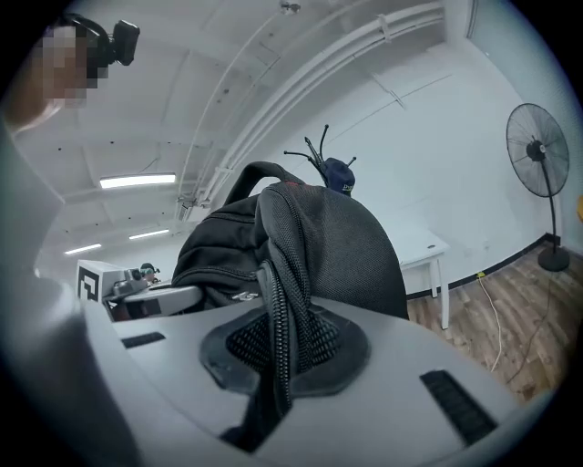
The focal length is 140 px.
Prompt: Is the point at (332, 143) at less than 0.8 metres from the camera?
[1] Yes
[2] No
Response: 2

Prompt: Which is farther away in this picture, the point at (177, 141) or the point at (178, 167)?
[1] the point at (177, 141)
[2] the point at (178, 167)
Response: 2

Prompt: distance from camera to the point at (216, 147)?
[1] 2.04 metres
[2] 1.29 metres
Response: 1

